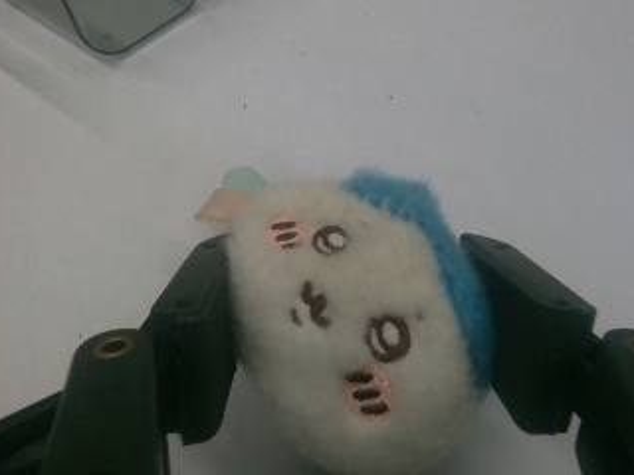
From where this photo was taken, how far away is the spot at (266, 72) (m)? 0.169 meters
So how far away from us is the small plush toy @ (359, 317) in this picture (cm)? 6.5 centimeters
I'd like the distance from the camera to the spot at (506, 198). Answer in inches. 5.8 inches
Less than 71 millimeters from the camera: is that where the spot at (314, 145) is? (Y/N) N
